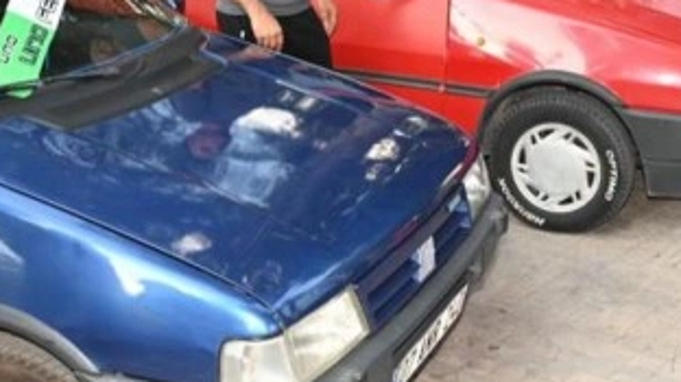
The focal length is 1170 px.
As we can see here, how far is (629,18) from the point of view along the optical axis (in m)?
5.07

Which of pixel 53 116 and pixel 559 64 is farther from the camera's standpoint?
pixel 559 64

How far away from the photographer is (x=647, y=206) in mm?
5670

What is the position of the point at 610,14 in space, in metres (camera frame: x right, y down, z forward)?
(1.20, -0.78, 5.09)

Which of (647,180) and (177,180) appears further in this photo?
(647,180)

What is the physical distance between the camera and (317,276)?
2929 millimetres

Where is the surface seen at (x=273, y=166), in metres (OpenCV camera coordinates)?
(-0.19, -0.07, 3.32)

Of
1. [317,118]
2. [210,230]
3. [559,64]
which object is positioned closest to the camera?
[210,230]

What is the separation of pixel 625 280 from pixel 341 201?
2.06m

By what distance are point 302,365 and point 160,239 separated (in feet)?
1.51

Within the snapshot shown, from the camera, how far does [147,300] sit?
110 inches

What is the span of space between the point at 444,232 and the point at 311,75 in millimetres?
888

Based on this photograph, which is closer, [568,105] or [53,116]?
[53,116]

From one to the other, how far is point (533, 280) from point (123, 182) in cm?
230

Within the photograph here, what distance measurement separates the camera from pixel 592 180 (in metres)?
5.15

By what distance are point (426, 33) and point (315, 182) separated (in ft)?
7.21

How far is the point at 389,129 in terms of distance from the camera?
3737mm

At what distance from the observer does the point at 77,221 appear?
2892 millimetres

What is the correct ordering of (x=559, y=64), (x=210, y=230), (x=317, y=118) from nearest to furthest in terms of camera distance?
(x=210, y=230), (x=317, y=118), (x=559, y=64)

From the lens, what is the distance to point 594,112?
503cm

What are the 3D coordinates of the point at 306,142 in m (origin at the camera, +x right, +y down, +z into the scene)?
(-0.10, -0.14, 3.51)

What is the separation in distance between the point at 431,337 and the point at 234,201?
73 cm

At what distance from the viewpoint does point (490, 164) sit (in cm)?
539
